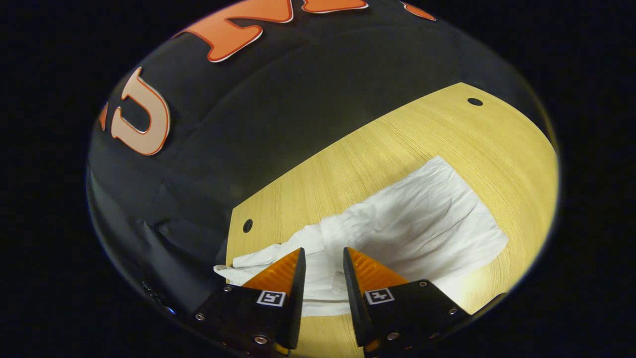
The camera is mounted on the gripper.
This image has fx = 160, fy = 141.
The distance from the camera to the point at (225, 160) minus the distance to the point at (235, 123) comes out to 7.9 cm.
The range from the camera to the point at (192, 177) is 38.4 cm.
The camera is separated from the point at (315, 134) by 40.8 cm.
Of the point at (267, 105) and the point at (305, 122), the shallower in depth is the point at (267, 105).
The actual distance between the point at (267, 105) and the point at (316, 194) is close to 25.3 cm.
